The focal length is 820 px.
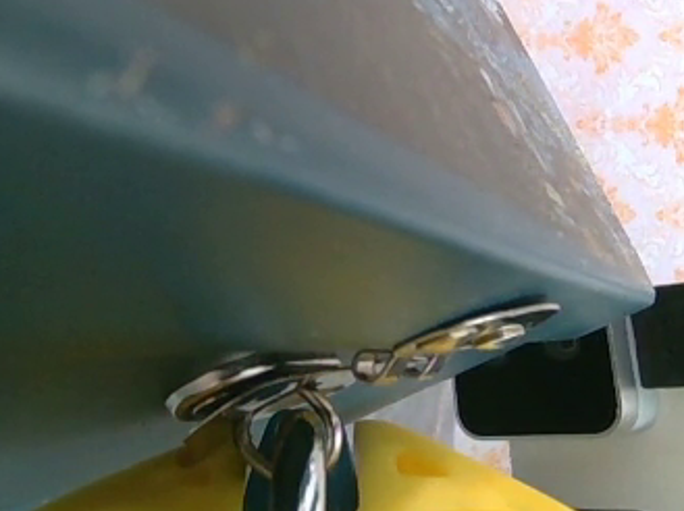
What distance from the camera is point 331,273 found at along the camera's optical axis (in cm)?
6.7

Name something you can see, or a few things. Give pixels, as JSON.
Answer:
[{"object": "small toothed key", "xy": [464, 341]}, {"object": "thin wire ring", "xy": [333, 426]}]

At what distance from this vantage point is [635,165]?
2.166 ft

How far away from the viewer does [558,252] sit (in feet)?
0.31

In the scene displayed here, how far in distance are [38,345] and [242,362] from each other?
24 mm

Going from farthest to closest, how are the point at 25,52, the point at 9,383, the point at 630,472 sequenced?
the point at 630,472 > the point at 9,383 > the point at 25,52

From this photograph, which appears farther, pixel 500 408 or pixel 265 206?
pixel 500 408

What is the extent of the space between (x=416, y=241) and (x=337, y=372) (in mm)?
28

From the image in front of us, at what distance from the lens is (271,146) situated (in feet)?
0.17

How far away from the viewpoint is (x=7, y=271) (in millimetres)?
48

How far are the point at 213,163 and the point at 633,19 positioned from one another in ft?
2.25

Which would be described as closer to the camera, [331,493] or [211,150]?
[211,150]

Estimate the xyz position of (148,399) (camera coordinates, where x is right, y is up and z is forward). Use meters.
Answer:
(-0.019, -0.014, 0.082)

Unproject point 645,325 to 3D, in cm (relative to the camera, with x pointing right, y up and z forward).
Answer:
(6.8, -1.5, 19.2)

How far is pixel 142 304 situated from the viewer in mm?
60

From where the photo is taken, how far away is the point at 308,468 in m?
0.07

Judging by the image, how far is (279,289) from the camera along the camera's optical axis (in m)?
0.07
